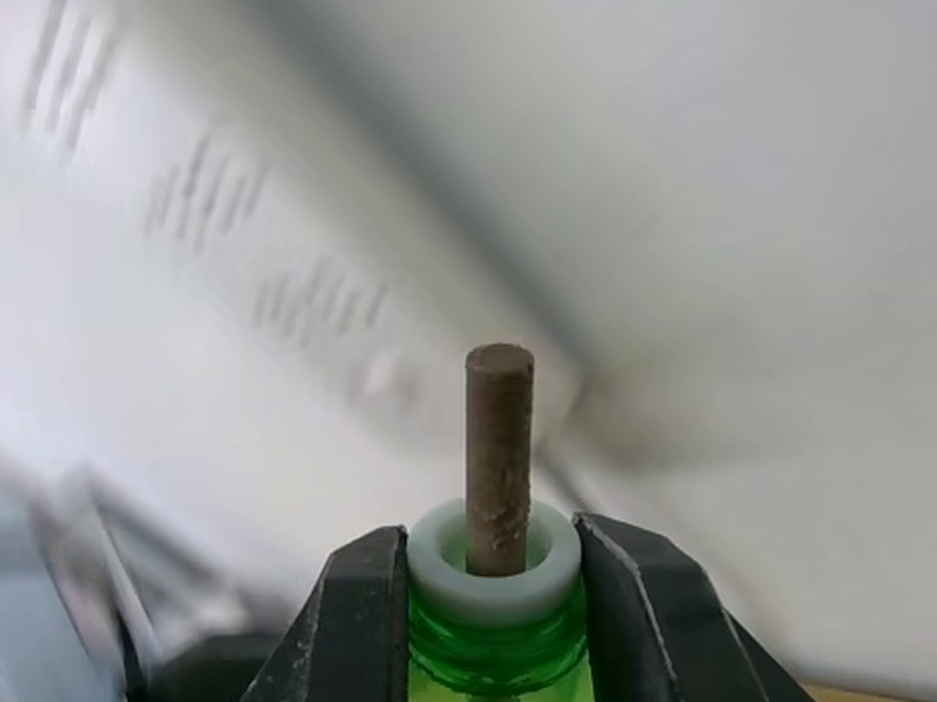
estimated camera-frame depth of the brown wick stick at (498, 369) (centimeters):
8.0
